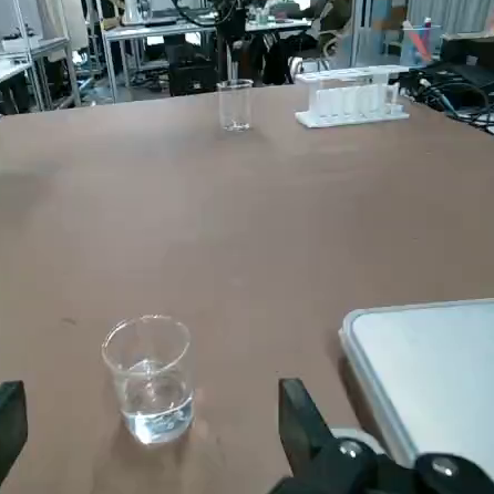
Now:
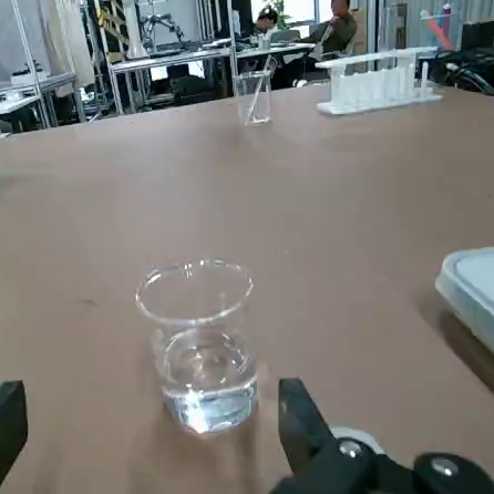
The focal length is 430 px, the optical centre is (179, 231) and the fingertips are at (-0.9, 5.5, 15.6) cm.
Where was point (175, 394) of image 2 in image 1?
[129, 415]
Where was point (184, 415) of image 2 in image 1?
[134, 431]
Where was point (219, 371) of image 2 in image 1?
[167, 396]
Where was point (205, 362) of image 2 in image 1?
[156, 389]
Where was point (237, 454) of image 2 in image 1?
[173, 462]
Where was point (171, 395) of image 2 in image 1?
[126, 415]
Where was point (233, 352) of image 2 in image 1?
[177, 383]
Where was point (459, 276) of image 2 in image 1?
[351, 331]
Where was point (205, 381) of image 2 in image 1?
[154, 404]
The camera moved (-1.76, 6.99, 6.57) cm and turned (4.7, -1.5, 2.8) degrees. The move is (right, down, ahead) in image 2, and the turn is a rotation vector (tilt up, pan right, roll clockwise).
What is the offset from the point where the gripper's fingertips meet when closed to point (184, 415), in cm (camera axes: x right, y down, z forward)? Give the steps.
In image 1: (134, 431)
Lens distortion: small
Corrected for the turn = (134, 431) rotated by (-4.7, 1.5, -2.8) degrees = (155, 477)
Shift in y = 477 - 415 = 62 px
Pixels from centre = 477 - 231 = 246 px
Depth = (focal length · move down - pixels from centre · move ahead) / shift = (430 · 6.99 - 246 · 6.57) / 62 = (3005.7 - 1616.22) / 62 = 1389.48 / 62 = 22.4 cm
Right of the camera = (x - centre x) · depth / focal length = (184 - 179) · 22.4 / 430 = 0.3 cm
Down from the camera = (y - centre y) · depth / focal length = (415 - 231) · 22.4 / 430 = 9.6 cm
Offset = (right, down, depth) - fingertips = (0.3, 9.6, 22.4) - (-0.9, 5.5, 15.6) = (1.2, 4.1, 6.8) cm
Between the fingers? no
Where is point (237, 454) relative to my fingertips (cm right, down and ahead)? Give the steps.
In image 1: (173, 462)
Lens distortion: small
Corrected for the turn = (173, 462) rotated by (-4.7, 1.5, -2.8) degrees = (197, 509)
Shift in y = 509 - 454 = 55 px
Pixels from centre = 509 - 231 = 278 px
Depth = (focal length · move down - pixels from centre · move ahead) / shift = (430 · 6.99 - 278 · 6.57) / 55 = (3005.7 - 1826.46) / 55 = 1179.24 / 55 = 21.4 cm
Right of the camera = (x - centre x) · depth / focal length = (237 - 179) · 21.4 / 430 = 2.9 cm
Down from the camera = (y - centre y) · depth / focal length = (454 - 231) · 21.4 / 430 = 11.1 cm
Offset = (right, down, depth) - fingertips = (2.9, 11.1, 21.4) - (-0.9, 5.5, 15.6) = (3.8, 5.6, 5.8) cm
Between the fingers? no
